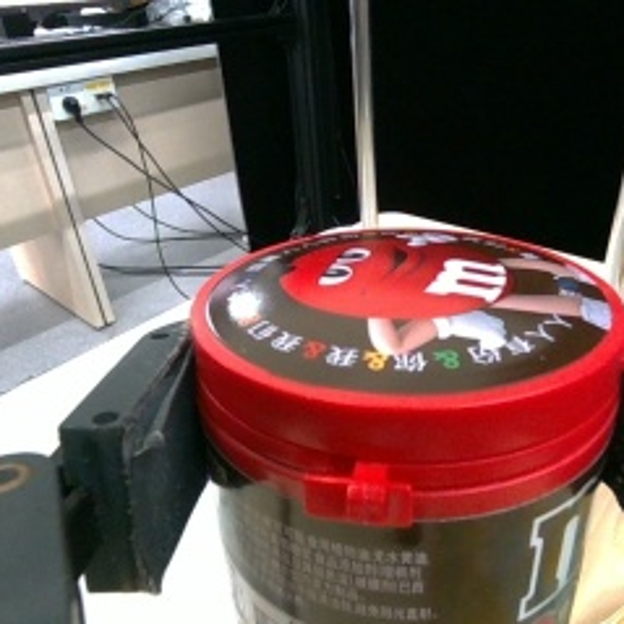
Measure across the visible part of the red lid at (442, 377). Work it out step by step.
Real size ~ 5.6 cm
Endpoints: (199, 377), (620, 377)
Apparent size = 620 - 199 = 421 px
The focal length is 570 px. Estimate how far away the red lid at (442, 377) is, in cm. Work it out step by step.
Distance from the camera = focal length * real size / apparent size = 570 * 5.6 / 421 = 7.6 cm
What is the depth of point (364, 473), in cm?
6.6
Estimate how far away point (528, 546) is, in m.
0.073
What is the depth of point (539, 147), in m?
1.049
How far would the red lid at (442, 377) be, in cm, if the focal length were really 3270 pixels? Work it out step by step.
Distance from the camera = focal length * real size / apparent size = 3270 * 5.6 / 421 = 43.5 cm
